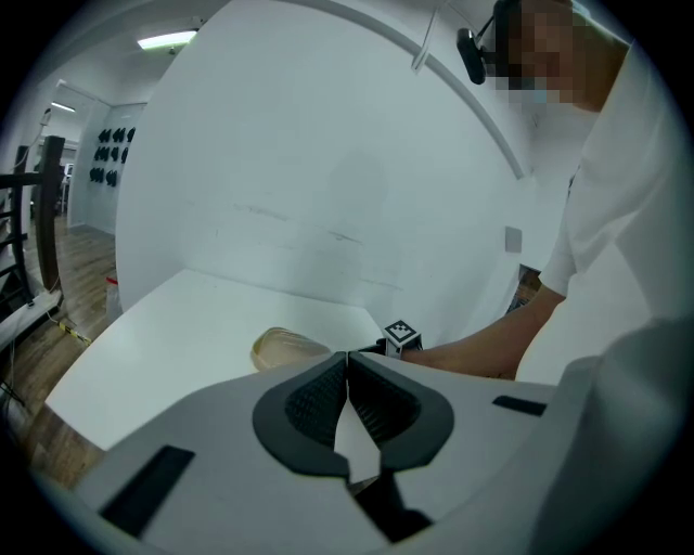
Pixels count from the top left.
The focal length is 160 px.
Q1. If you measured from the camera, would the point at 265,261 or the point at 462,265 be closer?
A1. The point at 265,261

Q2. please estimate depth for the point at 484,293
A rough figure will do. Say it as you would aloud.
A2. One hundred fourteen centimetres

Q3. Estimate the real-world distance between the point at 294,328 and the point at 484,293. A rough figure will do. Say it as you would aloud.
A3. One hundred forty-seven centimetres

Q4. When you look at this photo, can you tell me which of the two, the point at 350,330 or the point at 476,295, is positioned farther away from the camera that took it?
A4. The point at 476,295

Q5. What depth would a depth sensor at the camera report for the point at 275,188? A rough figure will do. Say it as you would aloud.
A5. Fifty-one centimetres

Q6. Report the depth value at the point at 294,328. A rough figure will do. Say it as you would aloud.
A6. Forty-seven centimetres

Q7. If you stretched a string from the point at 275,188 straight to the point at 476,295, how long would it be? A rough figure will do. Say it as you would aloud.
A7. One hundred forty-eight centimetres

